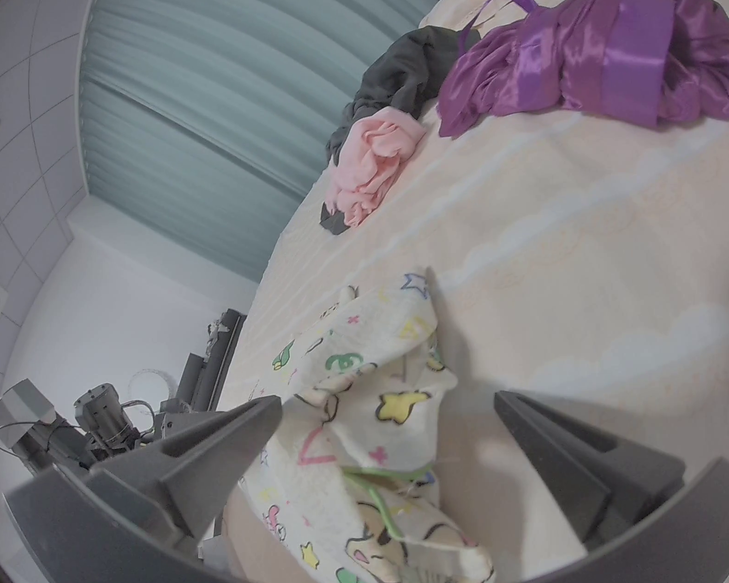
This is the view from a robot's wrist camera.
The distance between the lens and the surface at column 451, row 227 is 6.8 inches.
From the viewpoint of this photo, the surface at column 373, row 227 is 11.8 inches away.
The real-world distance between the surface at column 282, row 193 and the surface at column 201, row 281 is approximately 61.7 inches.
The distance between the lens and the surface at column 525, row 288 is 4.1 inches.
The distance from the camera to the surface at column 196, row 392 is 83.7 inches.
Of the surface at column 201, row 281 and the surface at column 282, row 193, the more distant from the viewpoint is the surface at column 201, row 281.
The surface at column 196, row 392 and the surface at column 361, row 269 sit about 109.3 inches from each other.
